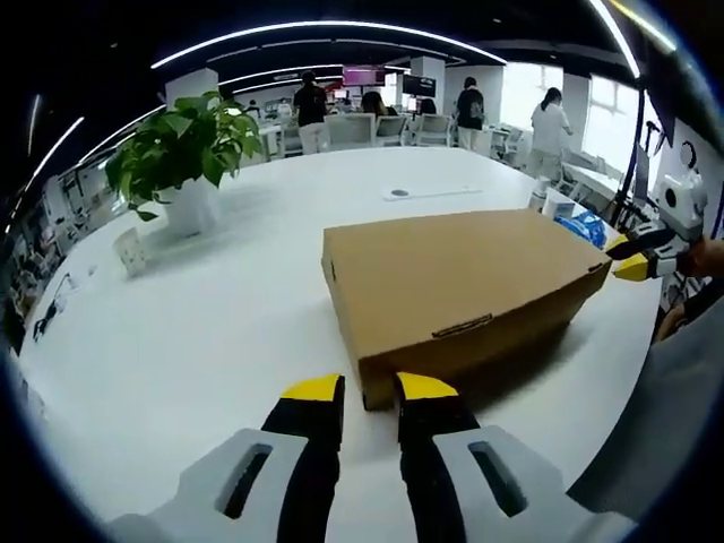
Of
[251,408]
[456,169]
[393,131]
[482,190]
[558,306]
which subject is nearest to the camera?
[558,306]

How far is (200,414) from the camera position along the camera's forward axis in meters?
0.16

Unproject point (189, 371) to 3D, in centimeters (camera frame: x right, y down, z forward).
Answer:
(-20.2, 11.5, 19.1)

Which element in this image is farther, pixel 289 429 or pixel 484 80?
pixel 484 80

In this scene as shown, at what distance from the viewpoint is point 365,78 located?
253.3cm

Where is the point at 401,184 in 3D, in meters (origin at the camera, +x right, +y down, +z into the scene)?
(0.079, -0.217, 0.593)

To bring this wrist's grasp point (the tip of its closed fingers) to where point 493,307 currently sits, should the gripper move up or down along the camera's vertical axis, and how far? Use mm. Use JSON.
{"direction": "up", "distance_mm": 27}

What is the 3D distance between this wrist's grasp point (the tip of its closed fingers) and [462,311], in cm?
6.1

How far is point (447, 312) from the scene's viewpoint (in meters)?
0.13

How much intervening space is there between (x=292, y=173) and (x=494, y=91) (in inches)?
235.75

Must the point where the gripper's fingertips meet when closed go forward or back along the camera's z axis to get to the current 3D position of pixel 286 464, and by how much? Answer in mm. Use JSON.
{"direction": "back", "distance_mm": 78}

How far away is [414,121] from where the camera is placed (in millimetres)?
2724

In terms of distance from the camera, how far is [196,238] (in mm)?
411

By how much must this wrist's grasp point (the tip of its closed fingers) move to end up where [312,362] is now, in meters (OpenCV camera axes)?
(-0.054, 0.041, 0.093)

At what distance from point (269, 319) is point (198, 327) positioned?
10.4cm

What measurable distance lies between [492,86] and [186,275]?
6519mm

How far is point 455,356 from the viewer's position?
136 millimetres

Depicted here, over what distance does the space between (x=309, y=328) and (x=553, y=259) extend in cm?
25.4

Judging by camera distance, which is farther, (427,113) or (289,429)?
(427,113)

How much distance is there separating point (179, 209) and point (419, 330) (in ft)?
1.69

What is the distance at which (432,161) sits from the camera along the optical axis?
821 mm

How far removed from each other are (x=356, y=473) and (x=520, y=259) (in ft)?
0.71

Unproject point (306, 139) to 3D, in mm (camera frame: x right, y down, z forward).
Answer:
(-720, -1433, 2319)

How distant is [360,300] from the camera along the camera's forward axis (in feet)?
0.47

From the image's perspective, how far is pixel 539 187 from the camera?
36.3 centimetres

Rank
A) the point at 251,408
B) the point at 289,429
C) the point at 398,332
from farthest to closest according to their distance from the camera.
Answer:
the point at 251,408
the point at 398,332
the point at 289,429

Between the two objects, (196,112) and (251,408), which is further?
(196,112)
